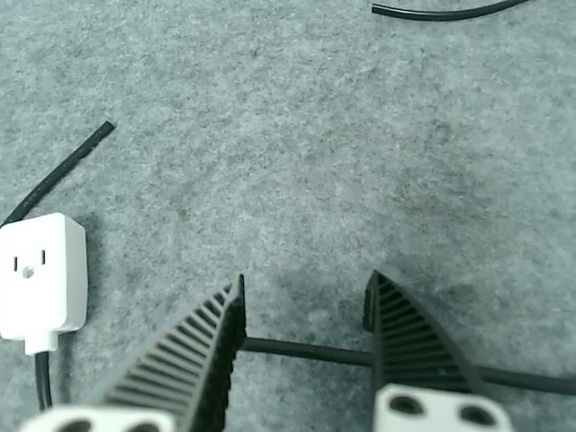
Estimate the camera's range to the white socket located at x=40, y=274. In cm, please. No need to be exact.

16 centimeters

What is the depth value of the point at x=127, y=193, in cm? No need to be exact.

20 centimeters

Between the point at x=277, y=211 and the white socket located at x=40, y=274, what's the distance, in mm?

101 millimeters

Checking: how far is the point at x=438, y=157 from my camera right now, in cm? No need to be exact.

19 centimeters

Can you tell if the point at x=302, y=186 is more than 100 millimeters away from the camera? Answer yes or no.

yes

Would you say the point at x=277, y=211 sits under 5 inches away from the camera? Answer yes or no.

no

